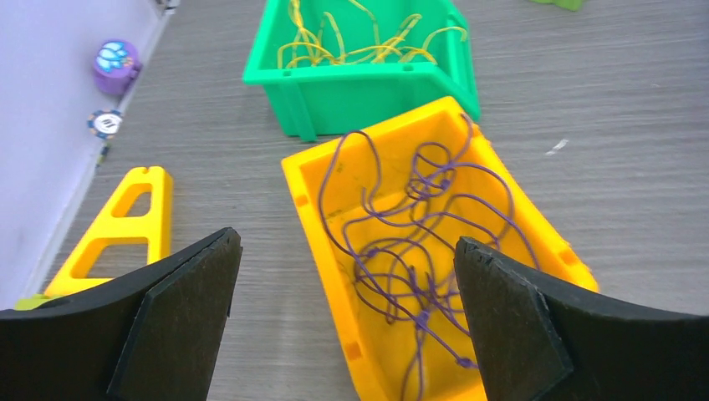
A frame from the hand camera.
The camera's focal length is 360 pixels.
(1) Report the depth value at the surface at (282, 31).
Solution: The picture puts the surface at (282, 31) at a depth of 31.3 centimeters.
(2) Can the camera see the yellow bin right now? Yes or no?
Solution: yes
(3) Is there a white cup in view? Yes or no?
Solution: no
